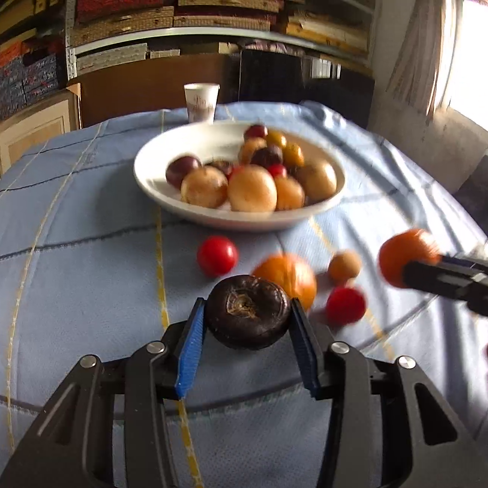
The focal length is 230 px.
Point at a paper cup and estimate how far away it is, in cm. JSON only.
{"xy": [201, 95], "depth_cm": 37.5}
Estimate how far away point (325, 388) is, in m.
0.064
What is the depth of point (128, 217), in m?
0.221
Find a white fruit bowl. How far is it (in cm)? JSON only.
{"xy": [220, 139], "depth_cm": 34.0}
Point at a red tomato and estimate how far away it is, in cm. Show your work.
Pixel: (217, 253)
Endpoints: (201, 268), (232, 242)
Size in the image = sqrt((232 - 201)^2 + (268 - 242)^2) = 40 px
Real size: about 3.0 cm
Depth = focal length * real size / size in the image = 230 * 3.0 / 40 = 17.2 cm
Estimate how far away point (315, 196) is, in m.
0.227
